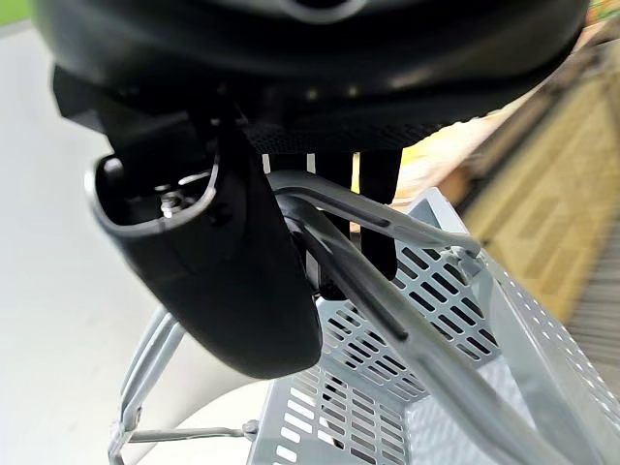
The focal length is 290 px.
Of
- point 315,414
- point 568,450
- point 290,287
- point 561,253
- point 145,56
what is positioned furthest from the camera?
point 561,253

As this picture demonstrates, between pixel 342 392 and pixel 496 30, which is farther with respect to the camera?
pixel 342 392

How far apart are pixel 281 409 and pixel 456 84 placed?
1.004 feet

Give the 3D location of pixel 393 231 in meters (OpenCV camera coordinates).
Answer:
(0.033, -0.004, 0.115)

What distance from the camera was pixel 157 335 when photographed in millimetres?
146

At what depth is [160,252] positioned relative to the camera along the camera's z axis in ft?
0.176

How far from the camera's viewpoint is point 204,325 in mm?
66

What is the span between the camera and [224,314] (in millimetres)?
65

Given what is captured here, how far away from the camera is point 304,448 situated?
0.266 metres

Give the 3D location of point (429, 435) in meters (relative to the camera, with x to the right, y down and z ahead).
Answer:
(0.151, 0.242, 0.367)

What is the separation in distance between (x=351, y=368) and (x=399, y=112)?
0.342 m

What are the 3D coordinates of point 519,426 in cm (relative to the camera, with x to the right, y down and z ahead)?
(7.1, 6.2, 9.8)

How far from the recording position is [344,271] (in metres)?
0.089

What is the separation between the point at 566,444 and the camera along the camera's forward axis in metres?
0.149

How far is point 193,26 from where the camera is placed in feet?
0.143

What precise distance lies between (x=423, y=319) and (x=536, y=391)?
125mm

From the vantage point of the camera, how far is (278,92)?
5.3 cm

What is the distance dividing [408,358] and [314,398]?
257 millimetres

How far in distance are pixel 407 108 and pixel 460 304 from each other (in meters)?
0.345

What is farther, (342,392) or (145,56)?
(342,392)

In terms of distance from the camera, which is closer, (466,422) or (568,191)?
(466,422)

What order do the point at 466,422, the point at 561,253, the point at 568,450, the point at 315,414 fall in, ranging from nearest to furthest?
the point at 466,422 → the point at 568,450 → the point at 315,414 → the point at 561,253

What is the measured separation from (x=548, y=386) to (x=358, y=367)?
21.7cm
